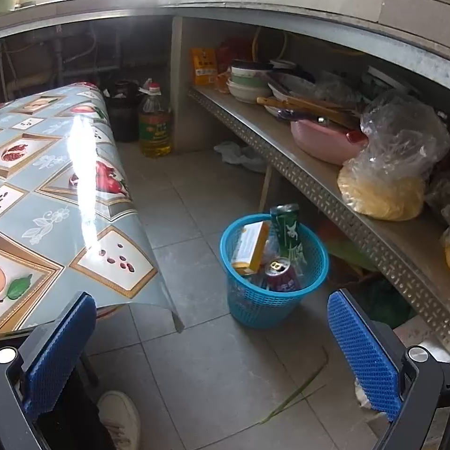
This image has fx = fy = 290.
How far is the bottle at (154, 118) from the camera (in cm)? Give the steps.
Physical span: about 14.8 cm
Edges: (138, 118), (171, 118)
Apparent span = 171 - 138 = 33 px
Depth = focal length * physical span / apparent span = 290 * 14.8 / 33 = 130.1 cm
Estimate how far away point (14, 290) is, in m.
0.202
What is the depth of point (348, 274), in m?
0.762
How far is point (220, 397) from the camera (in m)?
0.555
